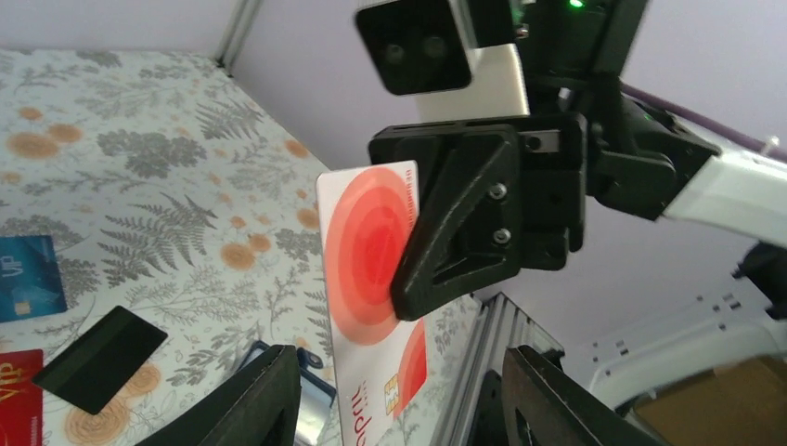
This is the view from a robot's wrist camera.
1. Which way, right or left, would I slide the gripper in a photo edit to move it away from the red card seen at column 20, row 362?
right
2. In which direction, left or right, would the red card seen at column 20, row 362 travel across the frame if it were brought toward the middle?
right
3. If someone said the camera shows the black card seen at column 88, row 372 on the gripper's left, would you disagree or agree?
agree
